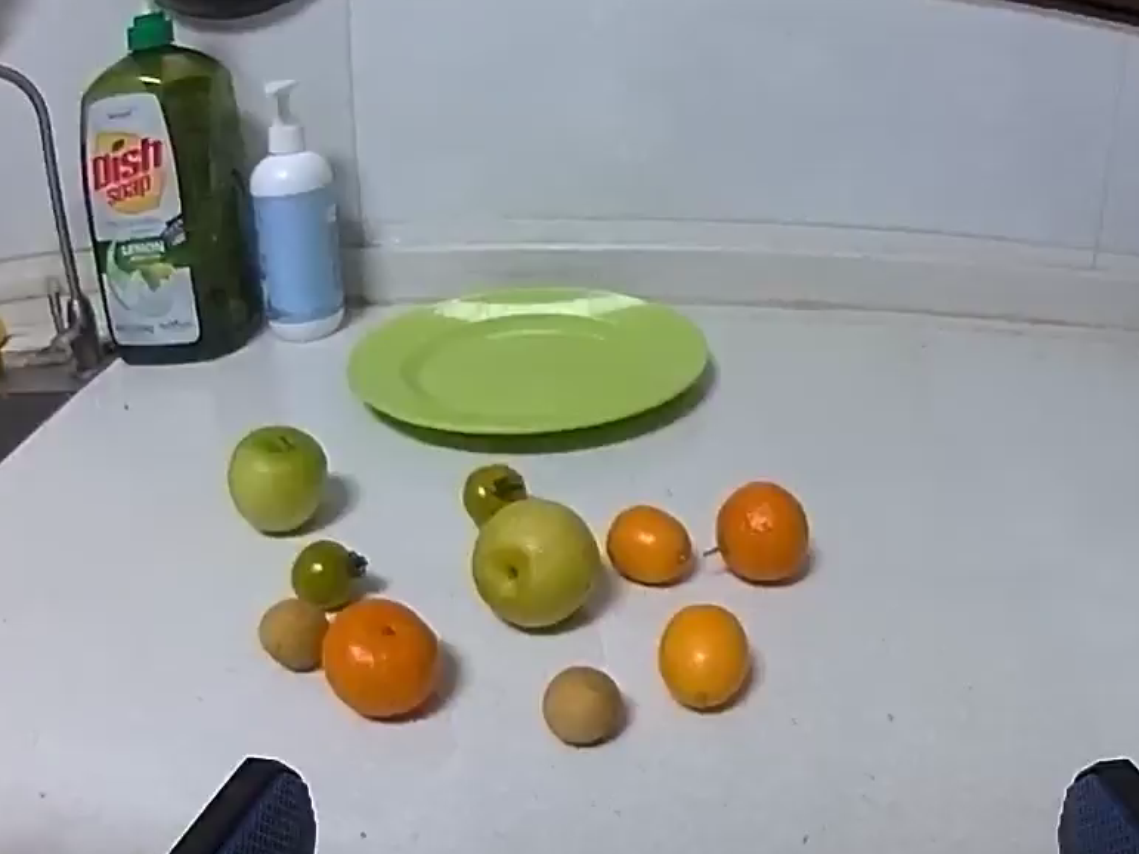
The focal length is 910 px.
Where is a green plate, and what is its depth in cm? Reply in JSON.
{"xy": [497, 361], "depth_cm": 57.0}
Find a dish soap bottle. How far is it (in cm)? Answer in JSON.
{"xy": [160, 114], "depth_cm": 48.6}
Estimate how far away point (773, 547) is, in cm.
36.9
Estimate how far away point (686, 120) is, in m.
0.63
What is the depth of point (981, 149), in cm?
63.7
